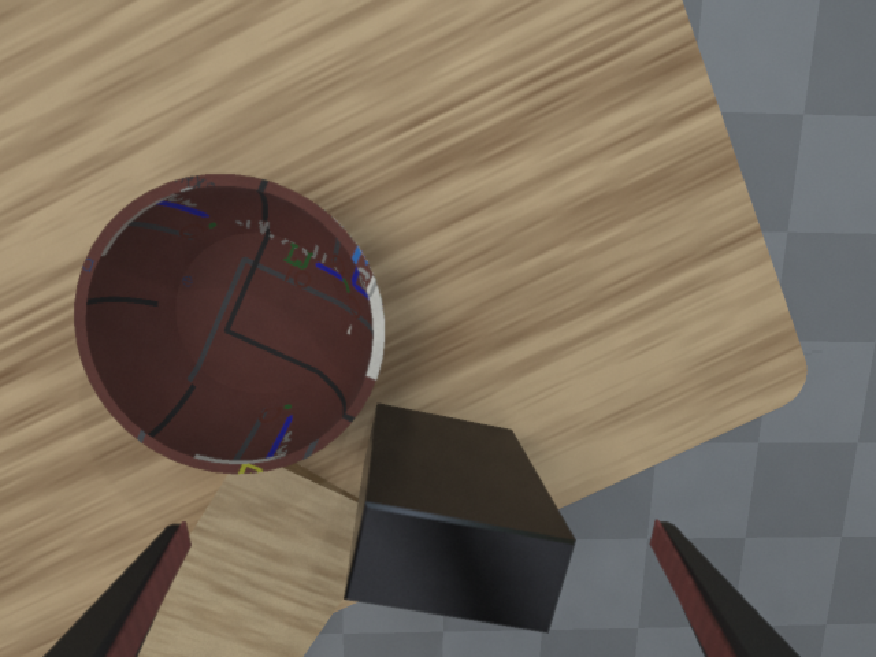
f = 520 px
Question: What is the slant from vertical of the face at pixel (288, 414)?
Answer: Approx. 34 degrees

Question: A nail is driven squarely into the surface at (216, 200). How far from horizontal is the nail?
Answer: Approx. 20 degrees

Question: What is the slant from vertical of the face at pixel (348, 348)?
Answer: Approx. 38 degrees

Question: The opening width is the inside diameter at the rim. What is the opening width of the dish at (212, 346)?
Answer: Approx. 0.077 meters

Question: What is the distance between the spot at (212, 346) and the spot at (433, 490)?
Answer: Approx. 0.091 meters

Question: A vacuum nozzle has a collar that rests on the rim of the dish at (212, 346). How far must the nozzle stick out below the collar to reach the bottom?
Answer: Approx. 0.028 meters

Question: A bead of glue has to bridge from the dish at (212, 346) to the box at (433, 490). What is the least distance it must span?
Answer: Approx. 0.007 meters

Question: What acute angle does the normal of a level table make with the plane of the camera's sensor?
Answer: Approx. 79 degrees

